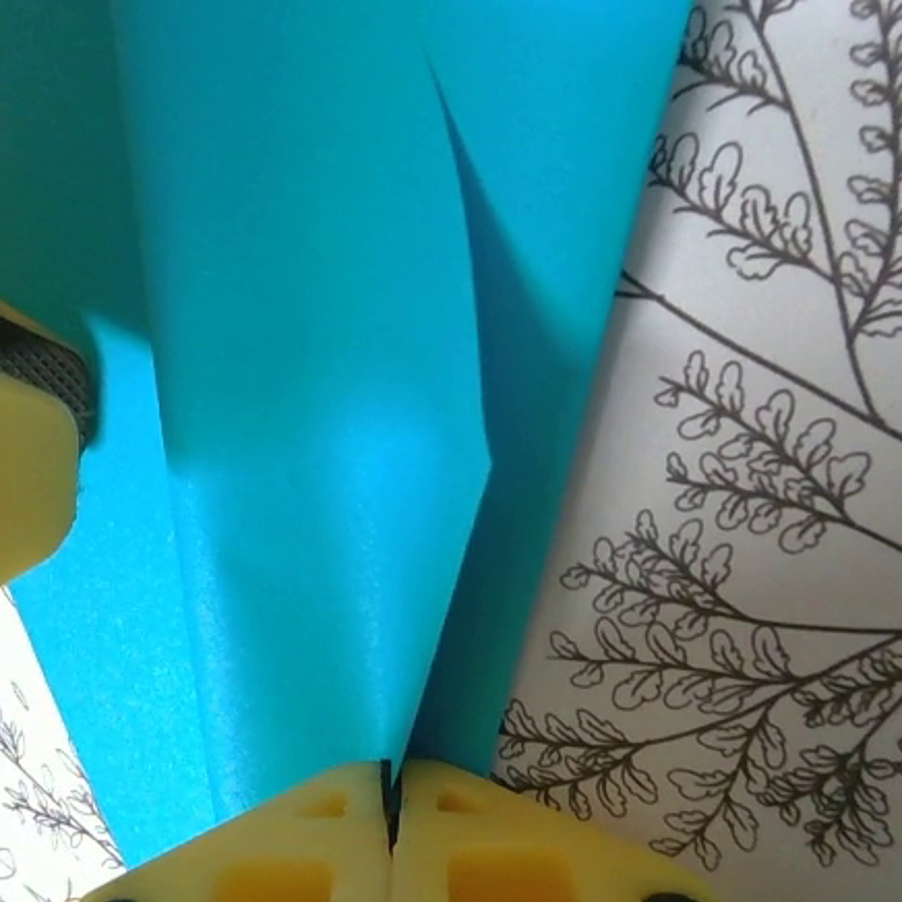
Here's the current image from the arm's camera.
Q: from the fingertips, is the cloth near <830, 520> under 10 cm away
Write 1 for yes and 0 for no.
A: 1
